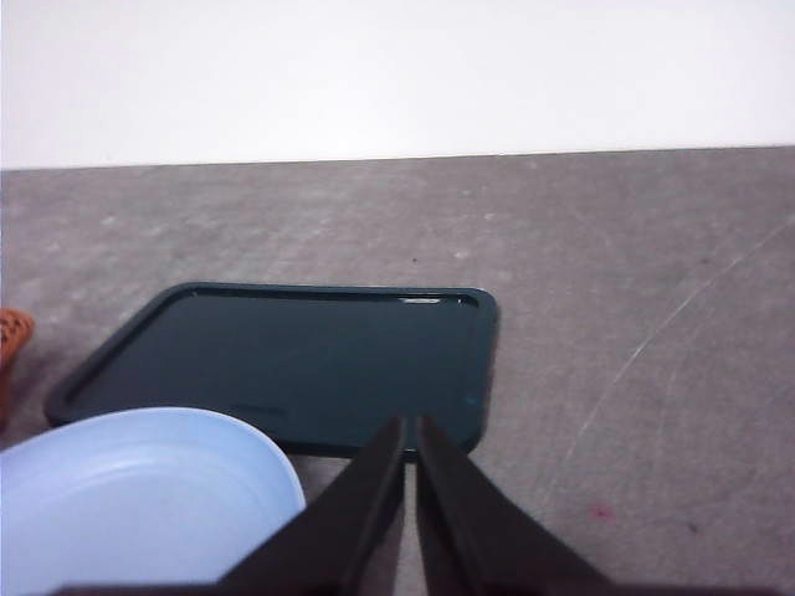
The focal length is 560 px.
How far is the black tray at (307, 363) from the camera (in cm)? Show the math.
True span ≈ 26.9 cm
Edges: (80, 365), (488, 373)
Apparent span = √((488 − 80)² + (373 − 365)²) = 408 px
Depth = focal length × true span / apparent span = 560 × 26.9 / 408 = 36.9 cm
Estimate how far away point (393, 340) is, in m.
0.375
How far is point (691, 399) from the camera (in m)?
0.310
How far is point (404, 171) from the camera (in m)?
0.700
